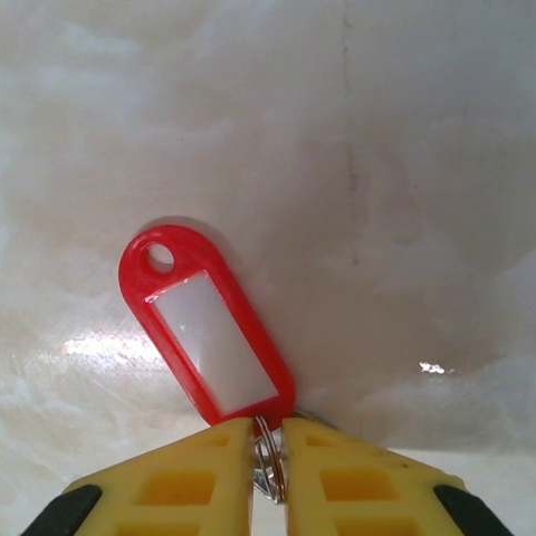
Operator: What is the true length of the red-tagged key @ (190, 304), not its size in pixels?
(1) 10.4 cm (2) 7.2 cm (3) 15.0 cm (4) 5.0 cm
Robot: (4) 5.0 cm
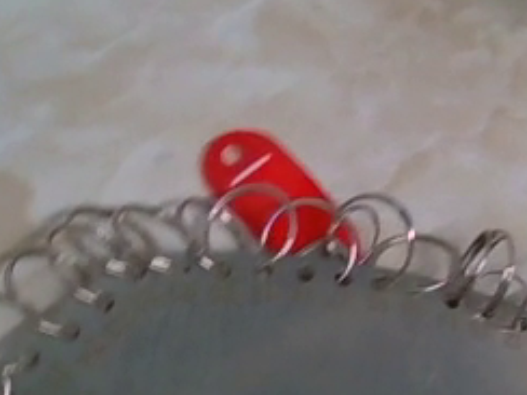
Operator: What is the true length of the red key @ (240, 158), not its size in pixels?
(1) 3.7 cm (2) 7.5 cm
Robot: (1) 3.7 cm
